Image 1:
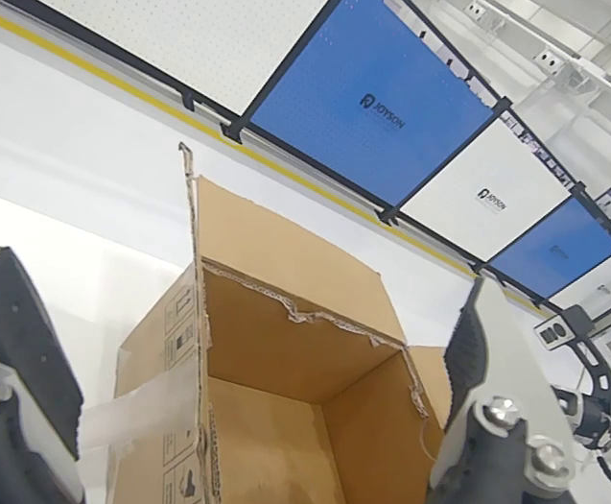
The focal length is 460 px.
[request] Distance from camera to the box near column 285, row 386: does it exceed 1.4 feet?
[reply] Yes.
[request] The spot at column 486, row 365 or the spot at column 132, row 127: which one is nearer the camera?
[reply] The spot at column 486, row 365.
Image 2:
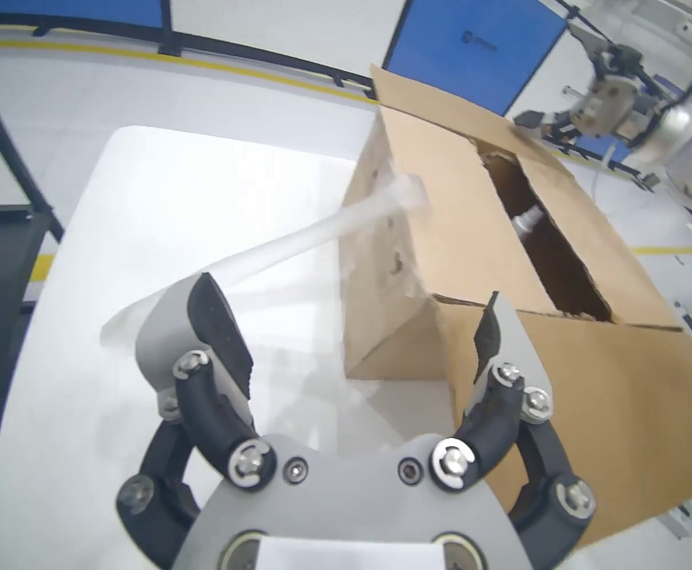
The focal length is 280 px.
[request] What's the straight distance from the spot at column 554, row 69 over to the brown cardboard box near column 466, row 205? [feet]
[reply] Approximately 10.3 feet.
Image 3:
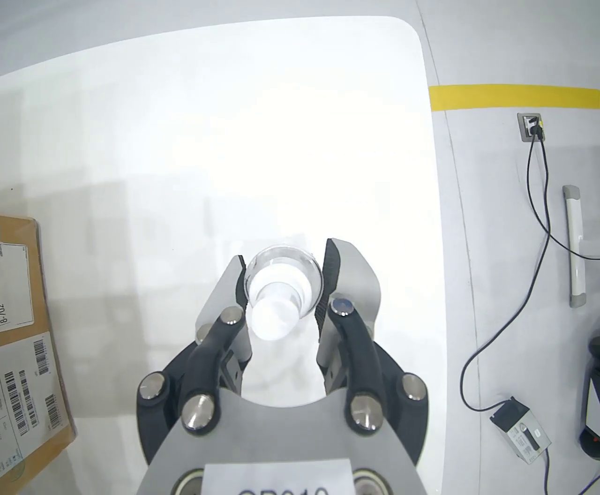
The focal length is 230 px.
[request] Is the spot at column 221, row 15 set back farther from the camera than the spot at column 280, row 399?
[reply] Yes.
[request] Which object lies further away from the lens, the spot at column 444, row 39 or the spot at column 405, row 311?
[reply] The spot at column 444, row 39.
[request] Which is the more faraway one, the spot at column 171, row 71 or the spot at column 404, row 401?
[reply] The spot at column 171, row 71.
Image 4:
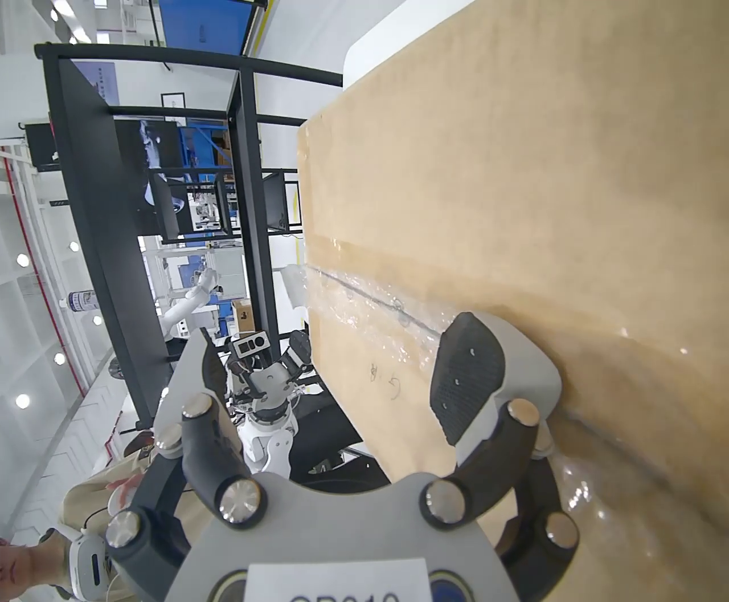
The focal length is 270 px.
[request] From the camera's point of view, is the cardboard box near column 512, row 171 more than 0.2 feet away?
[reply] Yes.
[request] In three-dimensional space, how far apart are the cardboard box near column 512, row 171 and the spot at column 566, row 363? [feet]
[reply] Approximately 0.2 feet.
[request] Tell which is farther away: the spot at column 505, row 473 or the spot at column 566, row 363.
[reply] The spot at column 566, row 363.
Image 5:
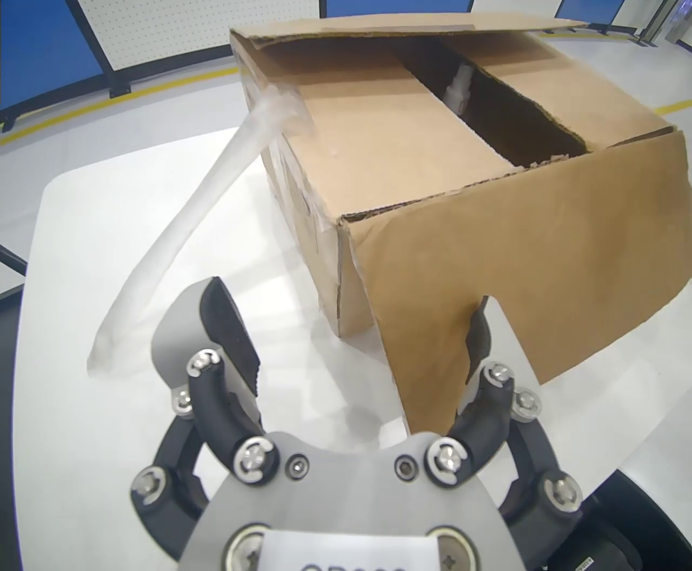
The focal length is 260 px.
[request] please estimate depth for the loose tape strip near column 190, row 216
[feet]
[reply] Approximately 0.5 feet.
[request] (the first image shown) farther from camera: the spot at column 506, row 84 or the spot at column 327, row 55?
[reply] The spot at column 506, row 84.
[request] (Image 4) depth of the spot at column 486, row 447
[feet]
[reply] Approximately 0.2 feet.
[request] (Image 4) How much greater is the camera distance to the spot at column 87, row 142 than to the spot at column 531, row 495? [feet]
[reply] Approximately 1.5 feet.
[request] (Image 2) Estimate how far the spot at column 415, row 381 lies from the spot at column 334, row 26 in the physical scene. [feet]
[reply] Approximately 7.6 feet.
